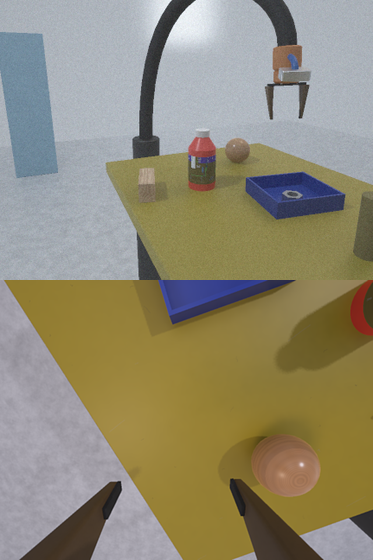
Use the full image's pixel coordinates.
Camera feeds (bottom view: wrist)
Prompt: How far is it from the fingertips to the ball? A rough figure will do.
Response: 12 cm

